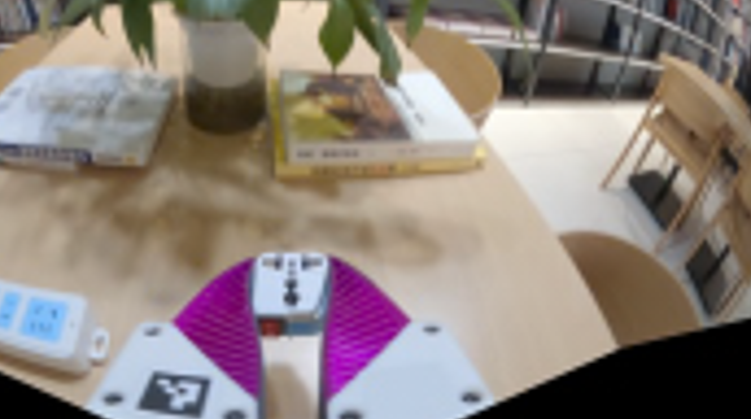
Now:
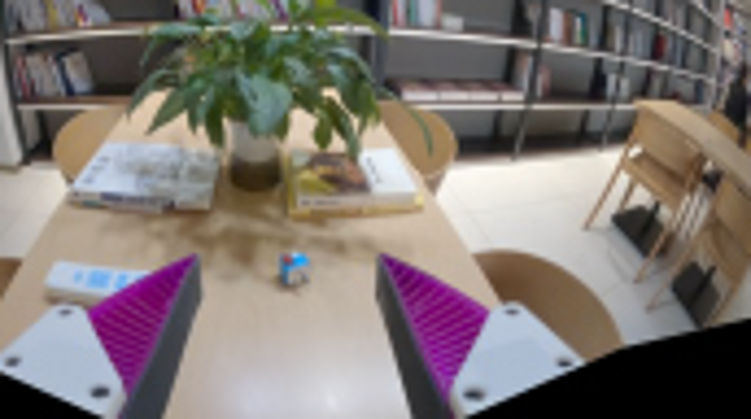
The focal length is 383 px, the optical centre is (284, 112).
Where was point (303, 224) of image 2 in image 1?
[300, 193]
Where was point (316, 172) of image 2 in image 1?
[321, 103]
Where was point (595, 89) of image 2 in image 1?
[608, 39]
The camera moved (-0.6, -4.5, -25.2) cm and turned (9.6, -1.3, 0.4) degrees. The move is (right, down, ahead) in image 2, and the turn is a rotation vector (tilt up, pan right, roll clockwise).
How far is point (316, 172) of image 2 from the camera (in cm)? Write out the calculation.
Same point in image 1: (321, 103)
Lens distortion: small
With the camera's turn undone = (321, 103) rotated by (-9.6, 1.3, -0.4) degrees = (330, 167)
Parallax in x = 330 - 316 = 14 px
Pixels from centre = 330 - 284 = 46 px
Depth = (focal length · move right - pixels from centre · move ahead) / parallax = (383 · (-0.6) - 46 · (-25.2)) / 14 = (-229.8 - (-1159.2)) / 14 = 929.4 / 14 = 66.4 cm
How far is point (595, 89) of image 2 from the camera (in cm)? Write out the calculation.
Same point in image 1: (608, 39)
Lens distortion: too large to triangulate
Estimated depth ≈ 235.7 cm
